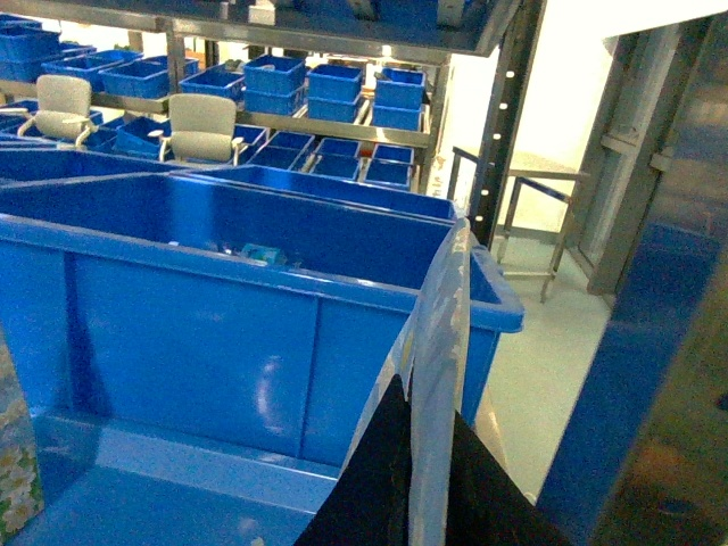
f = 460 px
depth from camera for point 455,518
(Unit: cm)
The depth is 7 cm.
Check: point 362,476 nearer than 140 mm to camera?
yes
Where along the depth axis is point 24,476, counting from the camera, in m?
0.30 m from the camera.
